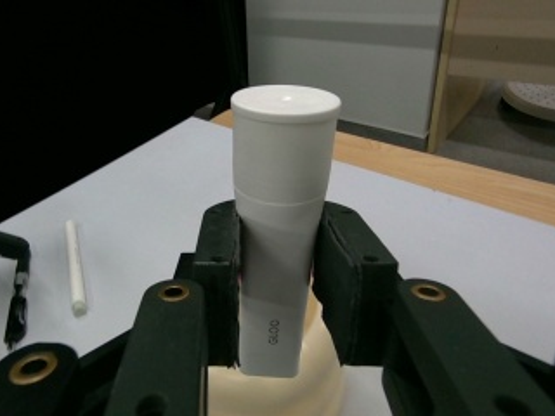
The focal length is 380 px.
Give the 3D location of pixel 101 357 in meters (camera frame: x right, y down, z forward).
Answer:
(-0.029, 0.025, 0.060)

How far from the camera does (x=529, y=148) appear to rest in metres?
1.480

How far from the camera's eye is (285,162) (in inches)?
3.11

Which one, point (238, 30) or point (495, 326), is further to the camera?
point (238, 30)

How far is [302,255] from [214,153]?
456mm

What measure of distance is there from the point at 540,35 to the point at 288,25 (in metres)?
0.882

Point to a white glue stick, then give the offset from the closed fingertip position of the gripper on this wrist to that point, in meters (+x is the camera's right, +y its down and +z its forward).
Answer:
[283,198], offset (0.003, -0.009, -0.029)

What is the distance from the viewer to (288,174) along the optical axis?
0.081 m

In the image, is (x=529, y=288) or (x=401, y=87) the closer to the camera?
(x=529, y=288)

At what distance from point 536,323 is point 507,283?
0.037 meters

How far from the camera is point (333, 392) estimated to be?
217 mm

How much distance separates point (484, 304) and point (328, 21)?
4.718ft

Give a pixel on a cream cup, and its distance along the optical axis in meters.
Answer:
(285, 394), 0.178 meters

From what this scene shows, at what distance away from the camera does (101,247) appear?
0.398m

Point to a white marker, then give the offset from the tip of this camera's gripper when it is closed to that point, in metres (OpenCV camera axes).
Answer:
[77,266], offset (-0.202, 0.053, 0.253)

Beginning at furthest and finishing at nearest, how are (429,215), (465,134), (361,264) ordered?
(465,134) > (429,215) > (361,264)

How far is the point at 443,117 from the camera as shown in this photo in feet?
4.851

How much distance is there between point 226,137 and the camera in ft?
1.833

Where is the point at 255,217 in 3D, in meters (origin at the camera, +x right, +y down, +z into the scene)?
(-0.005, 0.002, 0.087)

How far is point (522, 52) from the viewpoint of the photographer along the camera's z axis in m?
1.208
